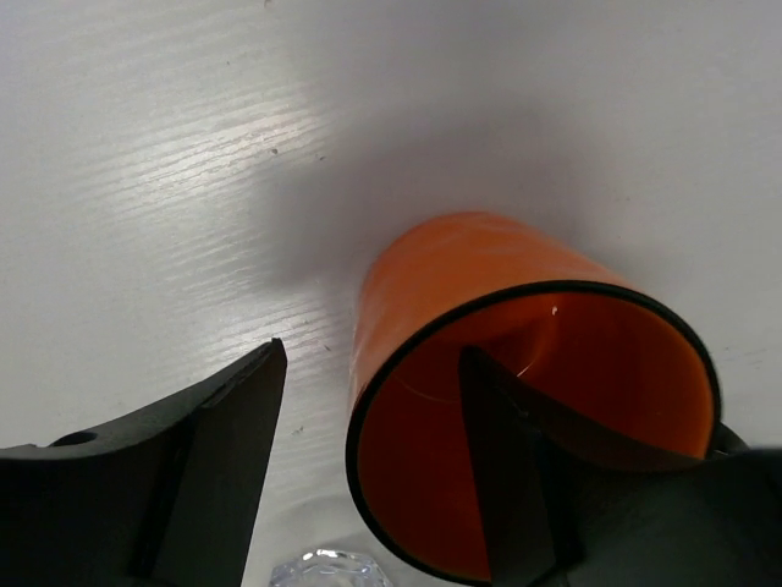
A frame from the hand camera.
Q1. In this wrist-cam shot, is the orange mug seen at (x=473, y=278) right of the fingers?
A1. yep

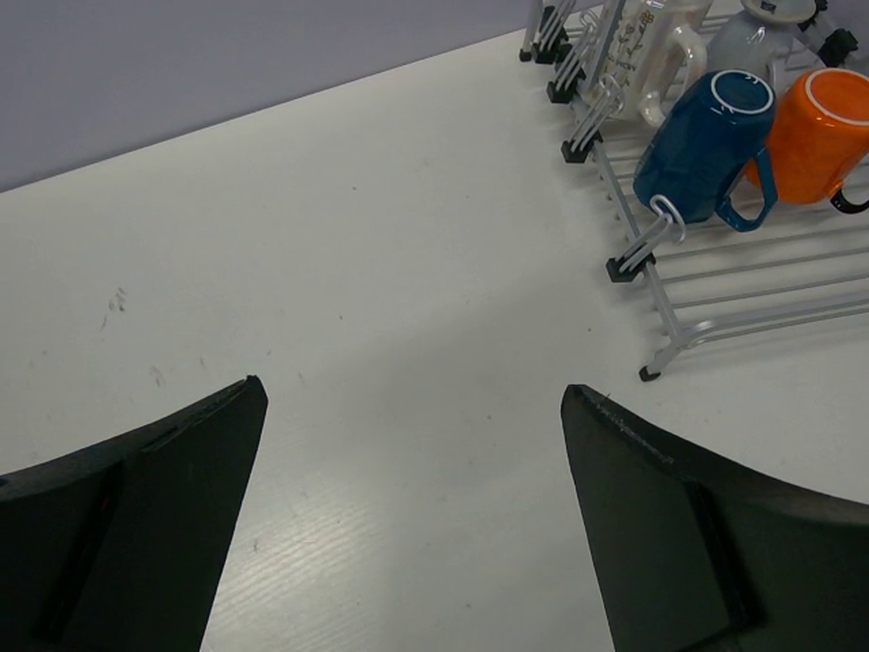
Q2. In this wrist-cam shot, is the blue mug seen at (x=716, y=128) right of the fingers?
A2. yep

